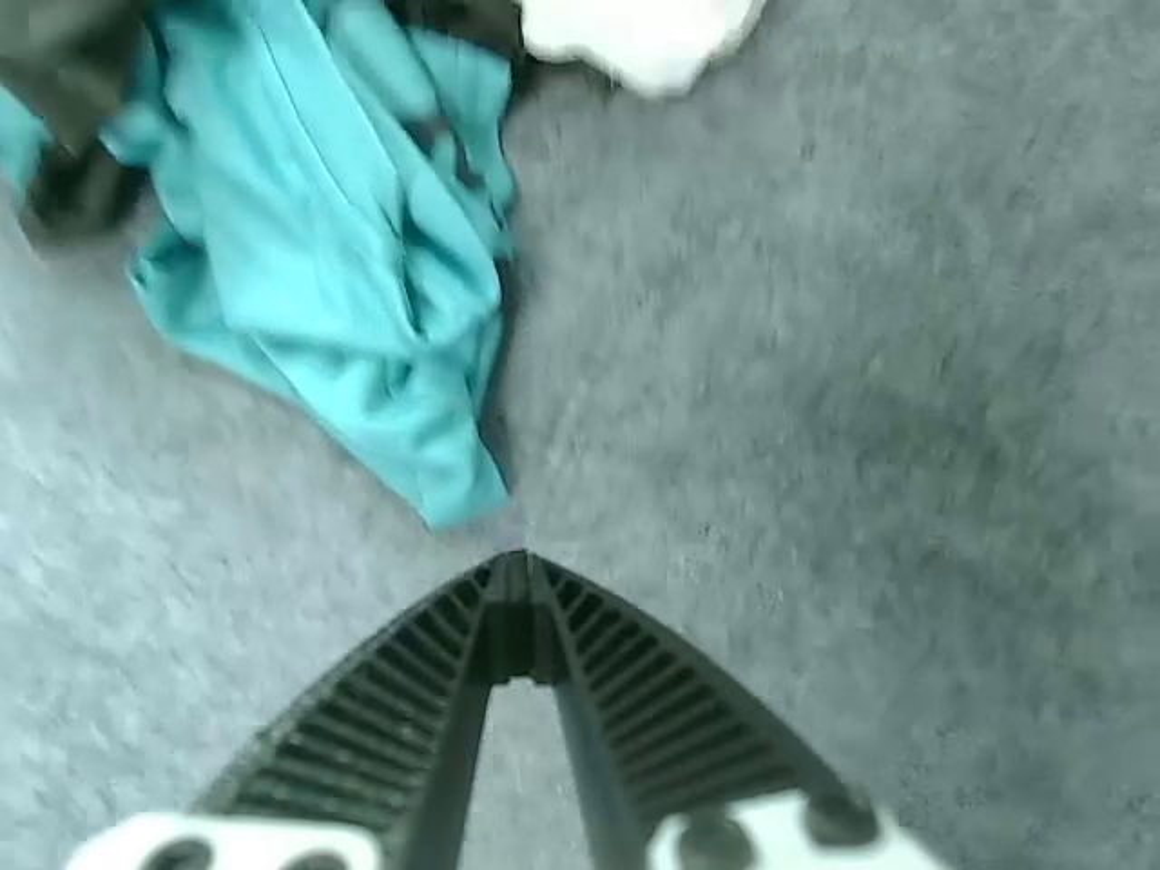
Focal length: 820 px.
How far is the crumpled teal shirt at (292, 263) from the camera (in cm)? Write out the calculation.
Physical size ~ 11.9 cm
Opposite edges: (135, 263), (495, 263)
Apparent size = 495 - 135 = 360 px
Depth = focal length * physical size / apparent size = 820 * 11.9 / 360 = 27.1 cm
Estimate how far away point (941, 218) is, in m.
0.281
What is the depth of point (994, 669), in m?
0.274
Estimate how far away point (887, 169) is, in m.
0.283
